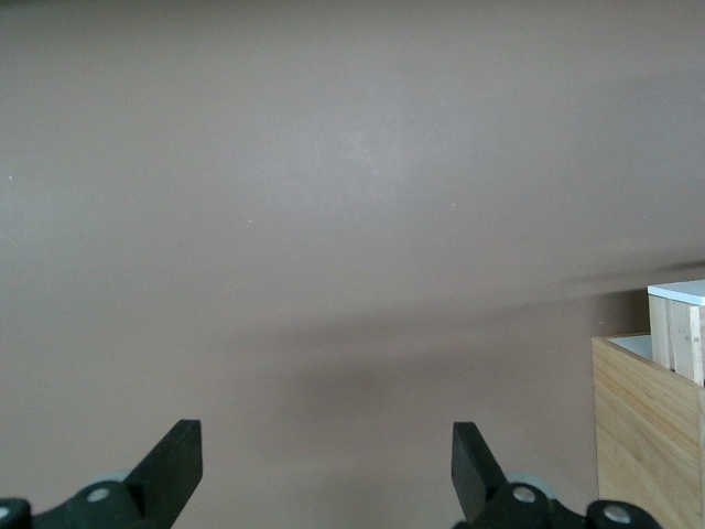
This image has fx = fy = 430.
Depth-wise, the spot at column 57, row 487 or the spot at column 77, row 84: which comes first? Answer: the spot at column 77, row 84
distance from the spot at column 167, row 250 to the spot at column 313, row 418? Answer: 31.6cm
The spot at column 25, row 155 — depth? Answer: 57.9cm
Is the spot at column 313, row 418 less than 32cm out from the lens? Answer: nope
